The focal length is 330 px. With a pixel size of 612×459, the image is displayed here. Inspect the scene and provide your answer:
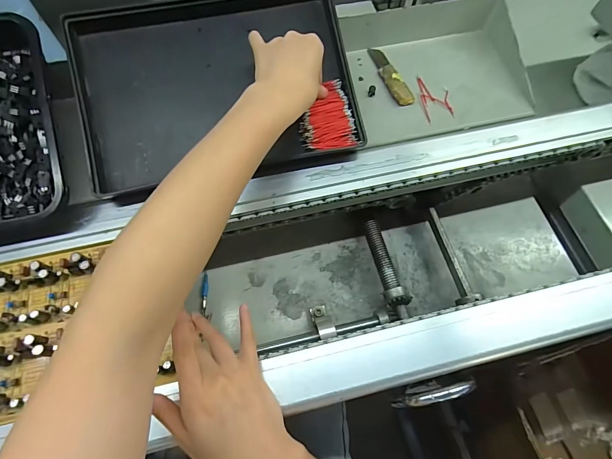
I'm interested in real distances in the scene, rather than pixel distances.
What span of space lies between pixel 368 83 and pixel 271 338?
34.0cm

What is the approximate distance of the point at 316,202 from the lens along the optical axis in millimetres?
371

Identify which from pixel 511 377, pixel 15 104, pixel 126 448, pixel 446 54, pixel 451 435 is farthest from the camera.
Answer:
pixel 451 435

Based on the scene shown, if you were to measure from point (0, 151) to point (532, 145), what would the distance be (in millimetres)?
577

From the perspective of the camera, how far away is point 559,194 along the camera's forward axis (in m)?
0.54

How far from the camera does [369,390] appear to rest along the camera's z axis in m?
0.28

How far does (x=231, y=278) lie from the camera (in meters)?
0.43

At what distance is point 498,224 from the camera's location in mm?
483

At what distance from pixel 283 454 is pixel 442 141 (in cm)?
35.4

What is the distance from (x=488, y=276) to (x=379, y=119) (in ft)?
0.83

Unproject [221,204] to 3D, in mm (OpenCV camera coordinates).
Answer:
(-60, -18, 233)

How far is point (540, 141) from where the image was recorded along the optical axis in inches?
15.75

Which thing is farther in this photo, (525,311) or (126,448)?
(525,311)

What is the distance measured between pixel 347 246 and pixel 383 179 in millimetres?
118

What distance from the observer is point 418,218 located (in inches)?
18.64

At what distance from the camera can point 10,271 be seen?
1.067 feet

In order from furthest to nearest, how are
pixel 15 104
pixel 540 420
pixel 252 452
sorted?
pixel 540 420
pixel 15 104
pixel 252 452

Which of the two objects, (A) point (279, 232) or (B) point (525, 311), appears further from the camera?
(A) point (279, 232)

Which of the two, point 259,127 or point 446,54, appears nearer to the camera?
point 259,127

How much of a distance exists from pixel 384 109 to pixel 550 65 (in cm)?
42.5

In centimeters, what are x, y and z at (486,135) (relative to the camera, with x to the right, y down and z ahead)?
(21.2, -11.0, 39.6)

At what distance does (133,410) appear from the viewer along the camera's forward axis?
17.0 cm

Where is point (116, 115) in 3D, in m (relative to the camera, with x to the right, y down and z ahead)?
(-0.207, -0.124, 0.361)
